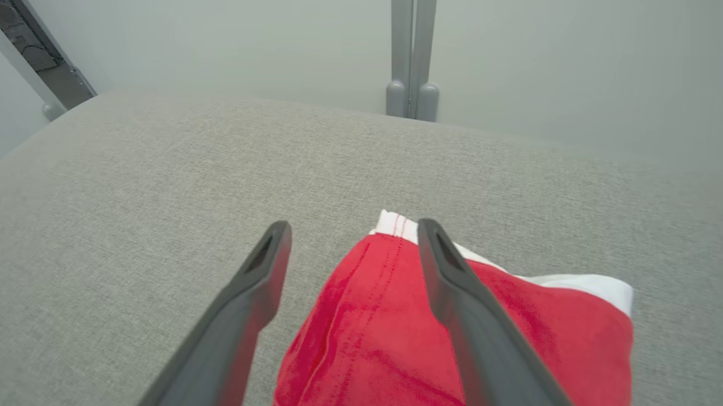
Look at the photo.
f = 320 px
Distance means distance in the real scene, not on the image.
Quick check: how far is the spot at pixel x=650, y=225 from the spot at pixel x=221, y=167? 37.2 cm
Does this frame include the garment? True or false? True
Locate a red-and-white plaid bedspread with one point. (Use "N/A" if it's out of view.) N/A
Which is closer to the camera if you compare the spot at pixel x=187, y=48 and the spot at pixel x=274, y=270? The spot at pixel x=274, y=270
